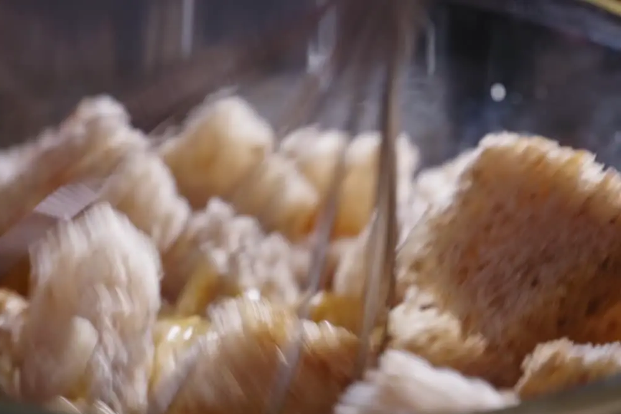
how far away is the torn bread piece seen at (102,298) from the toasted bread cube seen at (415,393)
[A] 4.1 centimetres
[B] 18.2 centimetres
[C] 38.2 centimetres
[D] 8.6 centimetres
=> D
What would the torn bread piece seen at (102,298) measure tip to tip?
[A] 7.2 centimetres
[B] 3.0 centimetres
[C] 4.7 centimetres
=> C
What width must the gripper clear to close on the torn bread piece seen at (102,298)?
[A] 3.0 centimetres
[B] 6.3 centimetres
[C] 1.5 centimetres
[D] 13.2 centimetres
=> A
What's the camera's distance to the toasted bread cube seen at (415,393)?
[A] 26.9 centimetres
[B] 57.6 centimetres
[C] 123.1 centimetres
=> A
